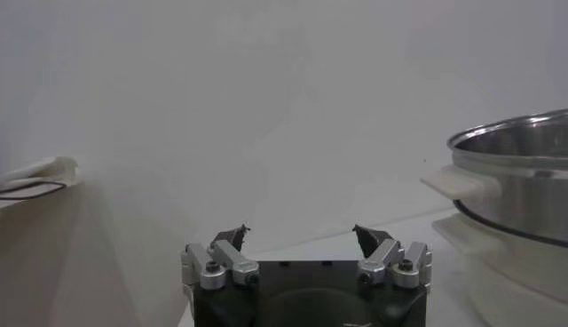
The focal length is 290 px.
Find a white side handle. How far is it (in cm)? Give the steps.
Position in the image: (460, 184)
Edge pixels: (430, 175), (499, 196)
Apparent span = √((499 − 430)² + (196 − 175)²) = 72 px
Physical span ≈ 7.2 cm
Distance from the camera = focal length × physical span ÷ apparent span = 290 × 7.2 ÷ 72 = 29.0 cm
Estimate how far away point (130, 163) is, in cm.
63.2
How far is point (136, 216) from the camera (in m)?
0.66
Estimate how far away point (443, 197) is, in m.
0.69
